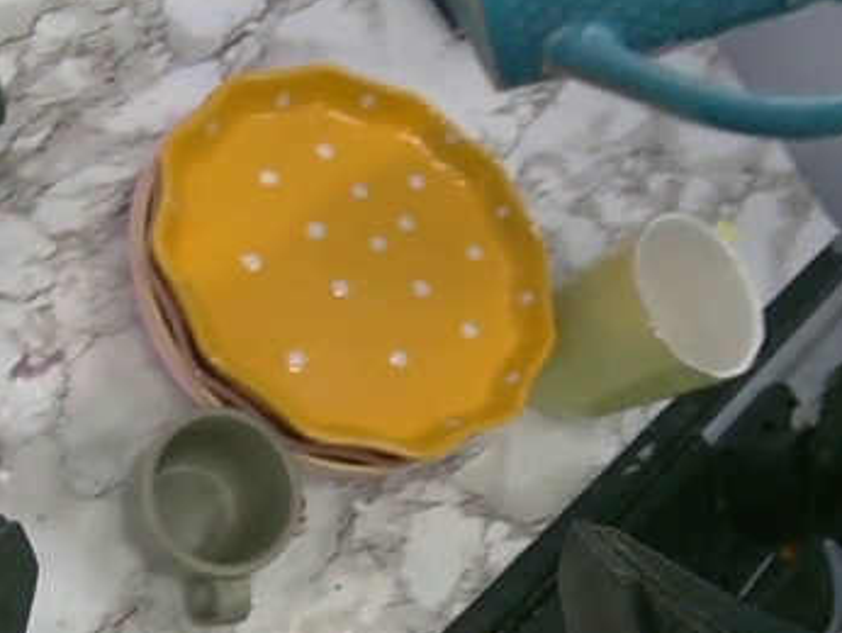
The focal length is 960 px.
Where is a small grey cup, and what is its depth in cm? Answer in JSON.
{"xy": [212, 497], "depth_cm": 42.1}
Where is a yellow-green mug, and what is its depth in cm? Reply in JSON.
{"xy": [658, 312], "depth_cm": 46.5}
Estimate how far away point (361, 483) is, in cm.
46.6
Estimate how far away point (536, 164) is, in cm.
58.7
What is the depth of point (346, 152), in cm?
46.0
